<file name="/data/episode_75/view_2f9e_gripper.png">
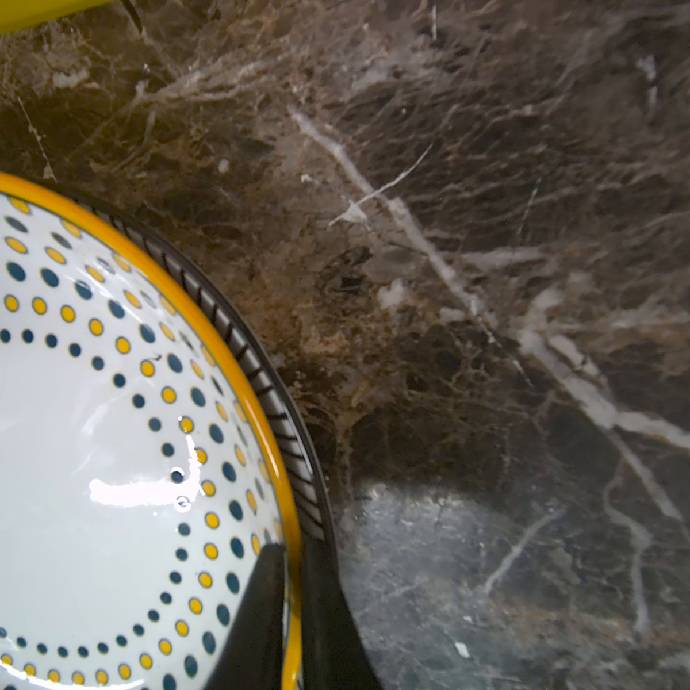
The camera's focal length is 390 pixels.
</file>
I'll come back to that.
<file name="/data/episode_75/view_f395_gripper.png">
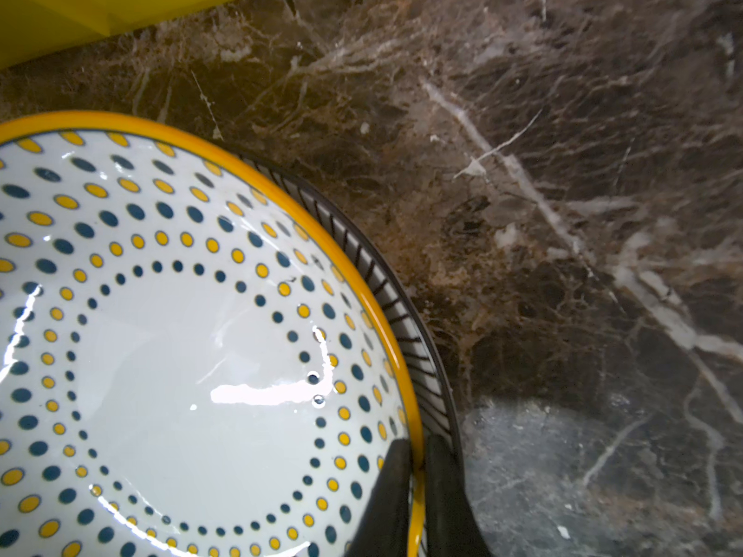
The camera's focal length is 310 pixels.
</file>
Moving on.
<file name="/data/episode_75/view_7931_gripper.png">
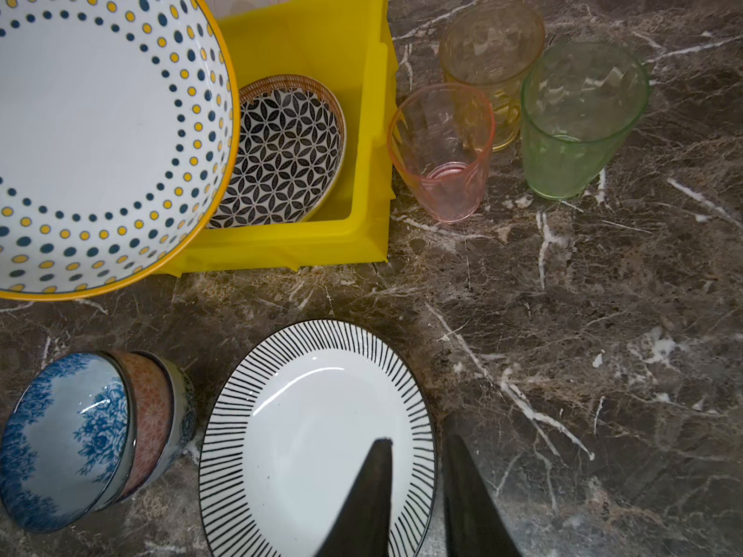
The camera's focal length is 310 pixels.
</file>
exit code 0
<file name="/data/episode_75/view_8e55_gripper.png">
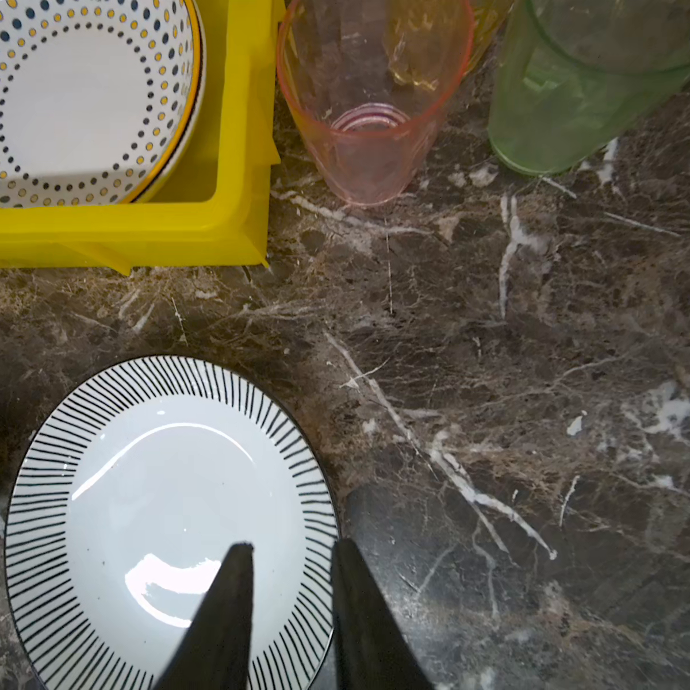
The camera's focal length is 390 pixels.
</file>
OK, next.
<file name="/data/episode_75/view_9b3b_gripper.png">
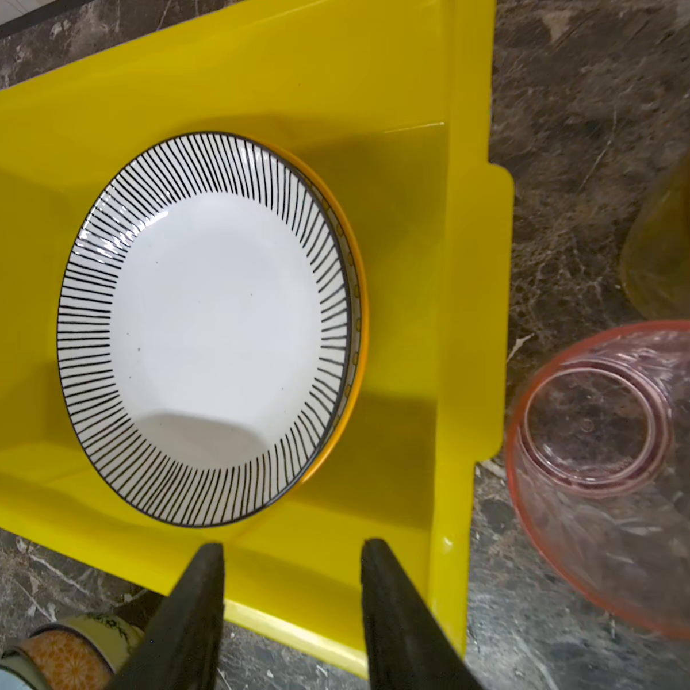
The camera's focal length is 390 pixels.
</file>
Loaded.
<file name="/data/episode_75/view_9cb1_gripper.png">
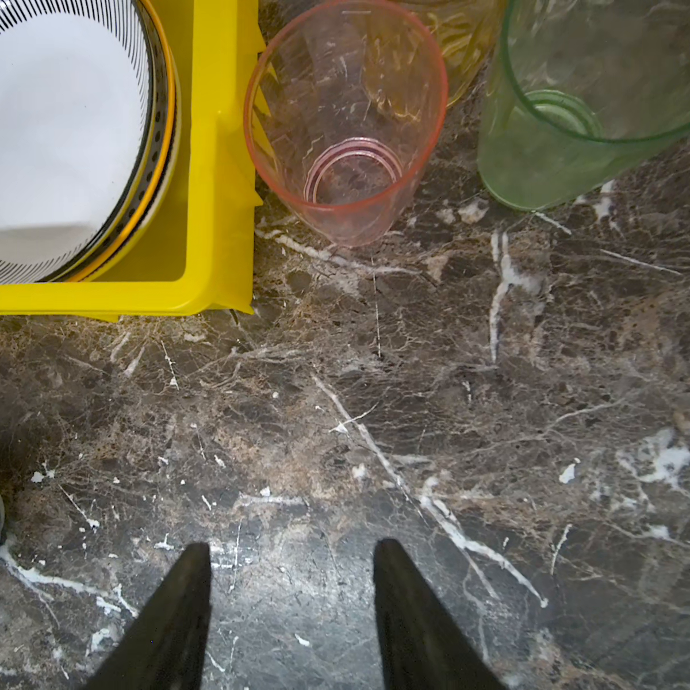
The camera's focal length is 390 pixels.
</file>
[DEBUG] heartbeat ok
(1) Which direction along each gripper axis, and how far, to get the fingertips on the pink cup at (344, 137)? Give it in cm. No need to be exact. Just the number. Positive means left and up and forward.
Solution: (-4, 9, 21)
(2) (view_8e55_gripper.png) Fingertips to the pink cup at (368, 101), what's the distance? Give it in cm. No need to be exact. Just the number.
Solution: 26
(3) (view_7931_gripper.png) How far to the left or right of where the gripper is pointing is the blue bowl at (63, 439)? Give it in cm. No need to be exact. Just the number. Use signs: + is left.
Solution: 30
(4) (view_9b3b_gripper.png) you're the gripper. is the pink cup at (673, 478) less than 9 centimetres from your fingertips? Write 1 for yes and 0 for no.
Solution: 0
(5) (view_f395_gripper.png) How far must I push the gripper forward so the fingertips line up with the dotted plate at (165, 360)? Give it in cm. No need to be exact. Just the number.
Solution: 4
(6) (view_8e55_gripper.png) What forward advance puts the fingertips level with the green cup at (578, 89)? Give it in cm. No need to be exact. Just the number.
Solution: 12
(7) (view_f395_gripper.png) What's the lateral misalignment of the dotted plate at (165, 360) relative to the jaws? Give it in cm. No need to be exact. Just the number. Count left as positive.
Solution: 11
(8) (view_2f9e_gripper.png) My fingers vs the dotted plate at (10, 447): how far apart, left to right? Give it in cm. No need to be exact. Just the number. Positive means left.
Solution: 10
